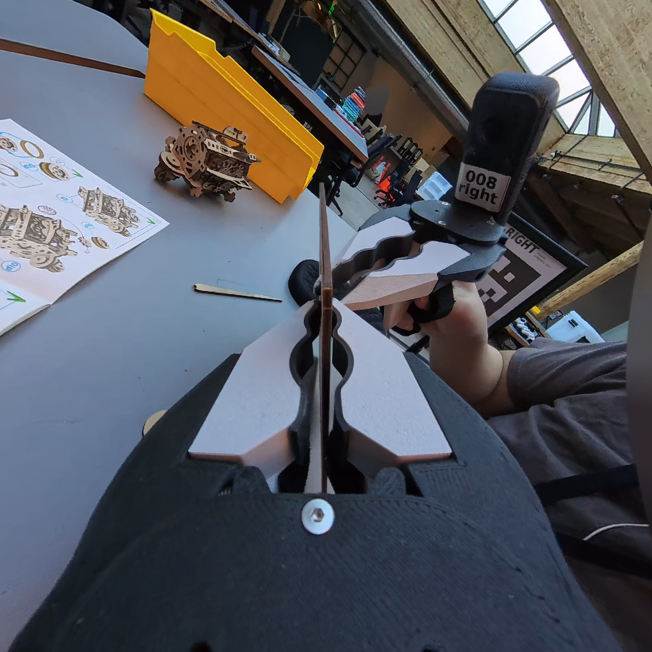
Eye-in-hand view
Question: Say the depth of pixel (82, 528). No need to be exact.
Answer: From the viewpoint of this photo, pixel (82, 528) is 13 centimeters away.

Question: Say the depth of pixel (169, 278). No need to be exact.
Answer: From the viewpoint of this photo, pixel (169, 278) is 25 centimeters away.

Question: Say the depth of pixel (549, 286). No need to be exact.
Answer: From the viewpoint of this photo, pixel (549, 286) is 65 centimeters away.

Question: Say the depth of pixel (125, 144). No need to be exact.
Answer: From the viewpoint of this photo, pixel (125, 144) is 33 centimeters away.

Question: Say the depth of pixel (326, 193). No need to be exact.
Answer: From the viewpoint of this photo, pixel (326, 193) is 217 centimeters away.

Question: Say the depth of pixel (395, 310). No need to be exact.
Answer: From the viewpoint of this photo, pixel (395, 310) is 19 centimeters away.

